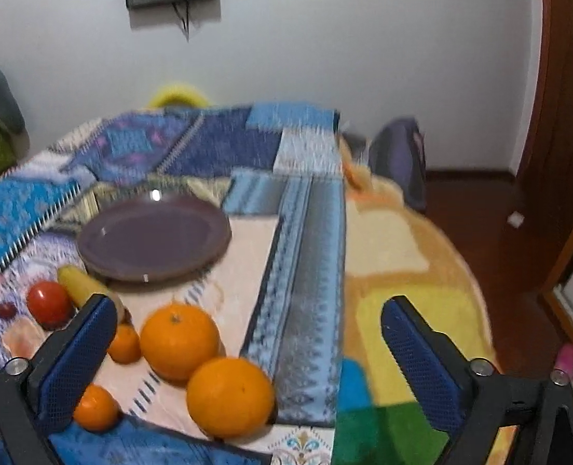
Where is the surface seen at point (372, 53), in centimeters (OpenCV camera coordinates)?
(43.1, -82.5, 130.6)

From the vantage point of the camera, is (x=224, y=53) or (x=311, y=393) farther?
(x=224, y=53)

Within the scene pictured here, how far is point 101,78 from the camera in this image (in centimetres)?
118.4

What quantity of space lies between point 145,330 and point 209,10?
1361 millimetres

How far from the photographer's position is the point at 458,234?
1.40 meters

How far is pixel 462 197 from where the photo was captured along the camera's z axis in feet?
5.46

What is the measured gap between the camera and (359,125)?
4.984 ft

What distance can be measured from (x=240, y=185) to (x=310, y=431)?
38.7cm

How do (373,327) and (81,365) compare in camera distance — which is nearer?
(81,365)

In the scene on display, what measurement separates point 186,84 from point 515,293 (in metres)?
1.71

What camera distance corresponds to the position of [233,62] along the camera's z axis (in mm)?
1262

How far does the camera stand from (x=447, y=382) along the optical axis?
2.78 inches

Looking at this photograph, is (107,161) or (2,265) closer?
(2,265)

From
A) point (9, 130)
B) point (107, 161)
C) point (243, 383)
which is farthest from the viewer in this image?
point (9, 130)

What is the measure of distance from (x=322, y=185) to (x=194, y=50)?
1096 millimetres

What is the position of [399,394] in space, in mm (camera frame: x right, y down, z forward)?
(97, 134, 231)

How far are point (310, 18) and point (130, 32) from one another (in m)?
0.81

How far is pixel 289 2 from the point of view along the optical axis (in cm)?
112.8

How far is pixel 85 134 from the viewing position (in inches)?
23.10

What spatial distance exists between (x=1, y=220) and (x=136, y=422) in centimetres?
38.9

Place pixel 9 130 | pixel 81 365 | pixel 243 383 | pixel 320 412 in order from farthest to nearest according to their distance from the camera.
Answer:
1. pixel 9 130
2. pixel 320 412
3. pixel 243 383
4. pixel 81 365

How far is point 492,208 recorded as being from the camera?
5.181ft

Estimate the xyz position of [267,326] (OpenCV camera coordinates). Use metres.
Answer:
(-0.017, 0.087, 0.290)
